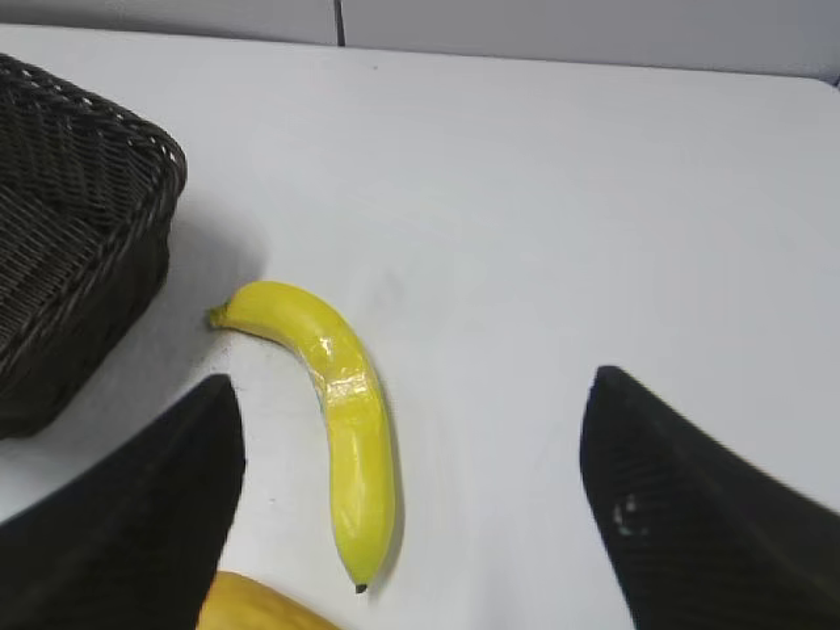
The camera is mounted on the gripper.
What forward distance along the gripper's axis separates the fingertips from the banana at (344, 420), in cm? The remaining forward travel before the fingers are even with the banana at (344, 420) is 16.2 centimetres.
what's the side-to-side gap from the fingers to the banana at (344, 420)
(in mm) To line the gripper up with the banana at (344, 420), it needs to move 33 millimetres left.
